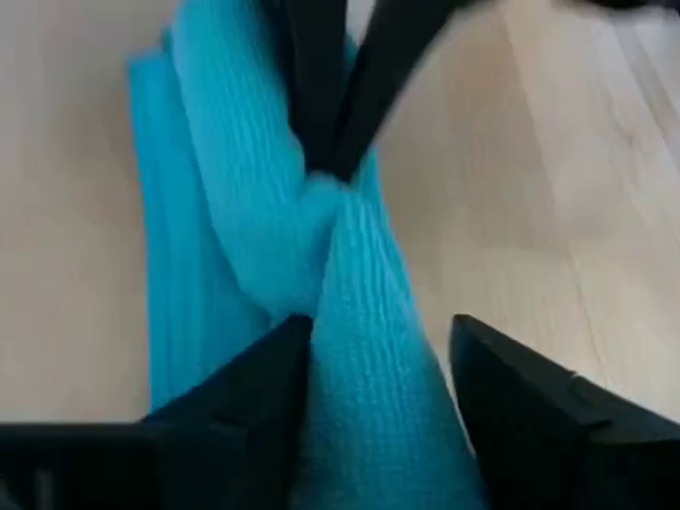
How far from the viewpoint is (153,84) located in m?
0.143

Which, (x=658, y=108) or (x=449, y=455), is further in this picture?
(x=658, y=108)

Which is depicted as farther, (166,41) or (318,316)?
(166,41)

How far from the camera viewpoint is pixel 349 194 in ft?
0.369

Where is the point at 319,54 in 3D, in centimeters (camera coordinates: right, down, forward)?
(-0.5, -5.0, 11.4)

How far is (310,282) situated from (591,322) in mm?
116

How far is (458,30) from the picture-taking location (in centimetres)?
23.0

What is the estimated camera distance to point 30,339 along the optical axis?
3.96 inches

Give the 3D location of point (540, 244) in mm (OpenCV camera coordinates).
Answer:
(77, -4, 176)

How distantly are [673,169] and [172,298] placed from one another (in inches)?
10.19

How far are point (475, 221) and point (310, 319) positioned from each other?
3.54 inches

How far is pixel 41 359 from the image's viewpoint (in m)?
0.100

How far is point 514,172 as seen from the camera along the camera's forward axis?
0.192 m

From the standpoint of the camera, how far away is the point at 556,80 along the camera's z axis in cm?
24.2

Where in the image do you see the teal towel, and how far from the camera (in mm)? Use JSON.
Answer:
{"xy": [347, 285], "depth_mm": 96}

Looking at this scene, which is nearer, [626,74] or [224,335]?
[224,335]

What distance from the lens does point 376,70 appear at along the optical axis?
0.118 metres

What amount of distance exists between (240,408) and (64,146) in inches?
4.02
